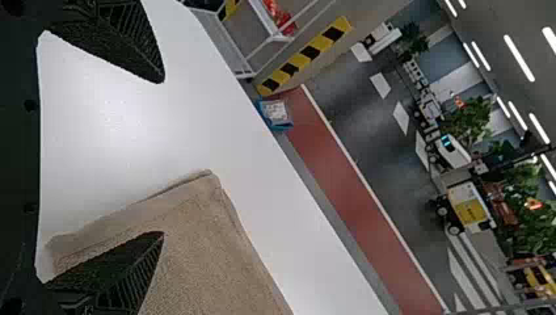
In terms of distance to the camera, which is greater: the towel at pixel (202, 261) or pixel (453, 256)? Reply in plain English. Checking the towel at pixel (202, 261) against pixel (453, 256), the farther from the camera turns out to be pixel (453, 256).
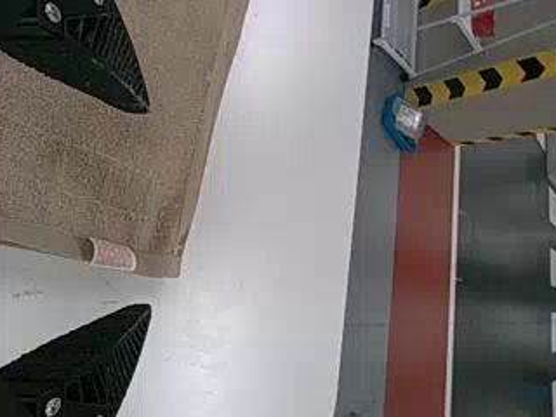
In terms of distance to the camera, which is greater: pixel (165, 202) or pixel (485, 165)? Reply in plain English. Checking pixel (165, 202) against pixel (485, 165), the farther from the camera turns out to be pixel (485, 165).
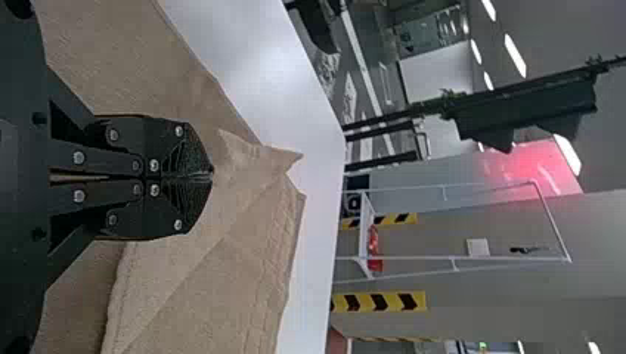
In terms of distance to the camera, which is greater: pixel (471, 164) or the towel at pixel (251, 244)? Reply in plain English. Checking pixel (471, 164) against the towel at pixel (251, 244), the farther from the camera turns out to be pixel (471, 164).
